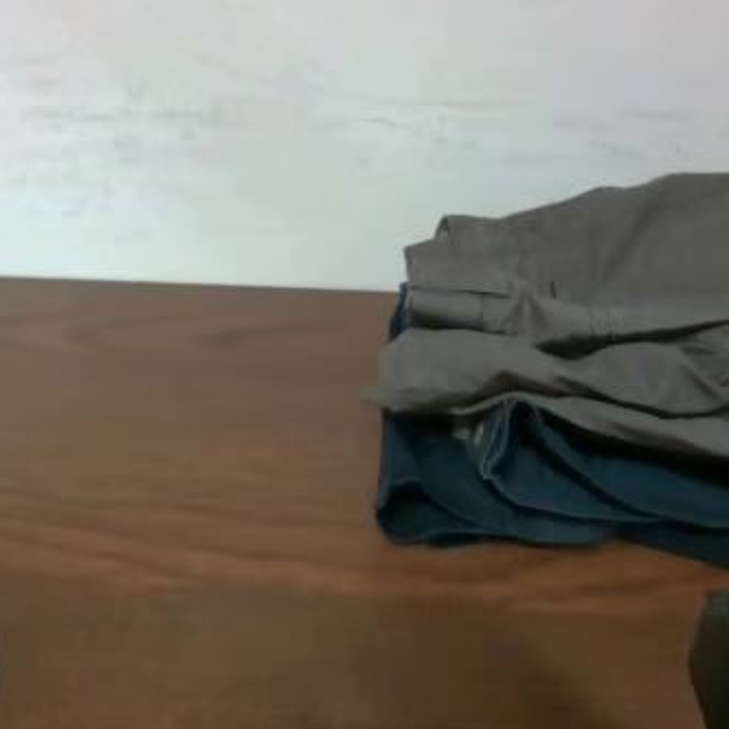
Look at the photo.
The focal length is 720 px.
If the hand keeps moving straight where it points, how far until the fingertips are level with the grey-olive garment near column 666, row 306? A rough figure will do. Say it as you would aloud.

twenty-four centimetres

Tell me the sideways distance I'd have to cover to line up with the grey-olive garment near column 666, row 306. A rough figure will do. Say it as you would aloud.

right: fifteen centimetres

